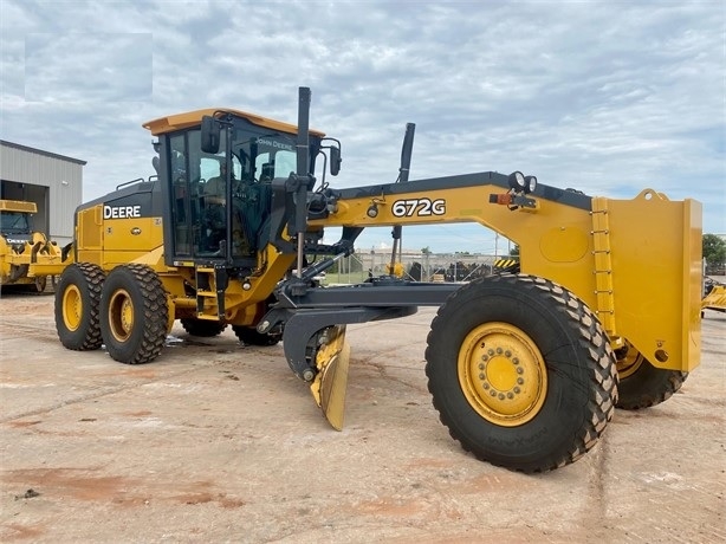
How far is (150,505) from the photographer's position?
3203 mm

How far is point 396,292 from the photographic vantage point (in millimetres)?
5250

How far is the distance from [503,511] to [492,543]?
38 cm

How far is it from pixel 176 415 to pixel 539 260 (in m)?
3.11

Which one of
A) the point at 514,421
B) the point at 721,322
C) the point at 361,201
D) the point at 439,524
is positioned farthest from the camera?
the point at 721,322

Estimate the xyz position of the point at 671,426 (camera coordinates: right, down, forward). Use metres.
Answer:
(2.45, 1.23, 4.84)

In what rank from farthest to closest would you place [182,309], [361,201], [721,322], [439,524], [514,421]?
[721,322]
[182,309]
[361,201]
[514,421]
[439,524]

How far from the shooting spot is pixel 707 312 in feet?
52.9

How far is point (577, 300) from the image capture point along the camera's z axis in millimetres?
3645

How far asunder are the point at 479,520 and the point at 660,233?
2106mm

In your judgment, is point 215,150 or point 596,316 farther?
point 215,150

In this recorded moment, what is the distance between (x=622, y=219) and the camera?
3957 mm

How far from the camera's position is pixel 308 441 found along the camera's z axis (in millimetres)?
4309

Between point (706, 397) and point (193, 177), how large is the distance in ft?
19.7

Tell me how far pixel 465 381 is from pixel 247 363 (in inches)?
157

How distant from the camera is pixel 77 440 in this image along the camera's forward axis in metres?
4.27

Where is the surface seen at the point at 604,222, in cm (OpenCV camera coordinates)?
(158, -32, 399)

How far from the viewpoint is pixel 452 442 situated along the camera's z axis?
4.26 meters

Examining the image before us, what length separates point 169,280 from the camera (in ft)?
25.8

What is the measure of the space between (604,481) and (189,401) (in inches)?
138

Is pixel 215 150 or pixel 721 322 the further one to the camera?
pixel 721 322

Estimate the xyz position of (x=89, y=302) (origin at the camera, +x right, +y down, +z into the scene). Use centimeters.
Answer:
(-360, 40, 801)
